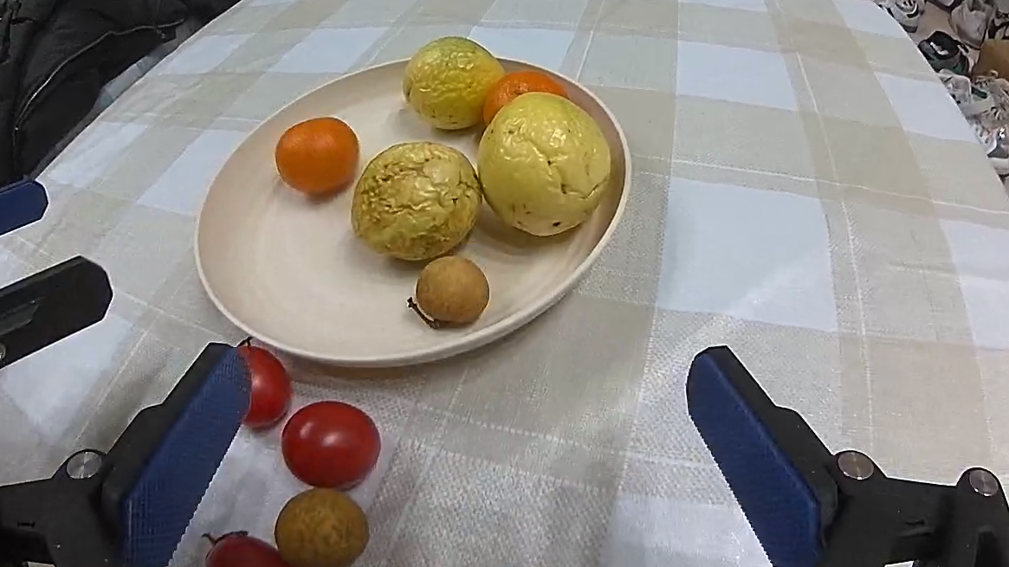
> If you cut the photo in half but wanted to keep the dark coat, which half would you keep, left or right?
left
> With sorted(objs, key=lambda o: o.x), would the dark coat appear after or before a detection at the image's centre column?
before
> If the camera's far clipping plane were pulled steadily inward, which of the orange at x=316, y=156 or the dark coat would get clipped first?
the dark coat
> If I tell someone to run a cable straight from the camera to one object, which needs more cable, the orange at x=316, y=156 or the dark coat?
the dark coat
